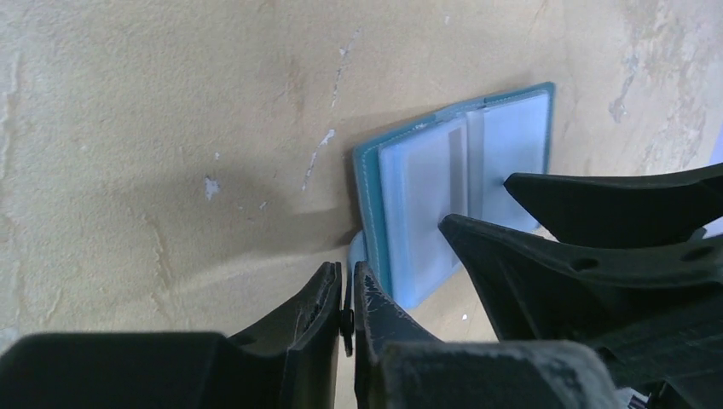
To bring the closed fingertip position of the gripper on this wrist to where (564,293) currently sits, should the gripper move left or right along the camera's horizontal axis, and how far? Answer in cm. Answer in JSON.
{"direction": "right", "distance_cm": 8.7}

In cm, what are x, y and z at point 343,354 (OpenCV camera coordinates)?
(-1.4, 8.4, 21.2)

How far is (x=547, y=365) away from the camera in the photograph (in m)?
0.03

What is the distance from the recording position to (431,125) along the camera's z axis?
191 millimetres

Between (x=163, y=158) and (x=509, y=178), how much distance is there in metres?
0.19

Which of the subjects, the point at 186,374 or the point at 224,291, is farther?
the point at 224,291

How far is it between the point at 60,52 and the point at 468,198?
19.3 cm

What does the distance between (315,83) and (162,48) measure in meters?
0.06

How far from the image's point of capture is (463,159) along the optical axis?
0.21 meters

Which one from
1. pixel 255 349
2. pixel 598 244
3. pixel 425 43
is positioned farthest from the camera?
pixel 598 244

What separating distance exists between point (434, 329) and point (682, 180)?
16.7 cm

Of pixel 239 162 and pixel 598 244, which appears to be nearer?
pixel 239 162

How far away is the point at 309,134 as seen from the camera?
159 mm

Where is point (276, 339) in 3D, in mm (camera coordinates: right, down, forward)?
(-18, 26, 72)

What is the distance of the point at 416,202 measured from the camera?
192 mm

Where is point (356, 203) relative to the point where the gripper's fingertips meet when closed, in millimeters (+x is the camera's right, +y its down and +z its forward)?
(3, -27, 37)

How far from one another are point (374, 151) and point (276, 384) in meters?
0.13

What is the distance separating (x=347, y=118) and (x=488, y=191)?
10.9 cm

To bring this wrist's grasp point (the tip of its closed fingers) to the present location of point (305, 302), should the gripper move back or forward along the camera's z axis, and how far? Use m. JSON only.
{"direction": "back", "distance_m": 0.052}

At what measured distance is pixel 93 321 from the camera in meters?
0.13

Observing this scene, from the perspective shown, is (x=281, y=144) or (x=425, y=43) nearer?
(x=281, y=144)

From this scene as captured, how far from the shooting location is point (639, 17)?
0.964ft

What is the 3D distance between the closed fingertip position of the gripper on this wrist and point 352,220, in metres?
0.04

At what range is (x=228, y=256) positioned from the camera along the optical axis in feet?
0.51

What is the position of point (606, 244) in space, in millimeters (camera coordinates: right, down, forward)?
(129, 19, 196)

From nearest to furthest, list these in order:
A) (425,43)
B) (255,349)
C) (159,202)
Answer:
(255,349)
(159,202)
(425,43)

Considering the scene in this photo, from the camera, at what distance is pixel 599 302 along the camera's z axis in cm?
13.3
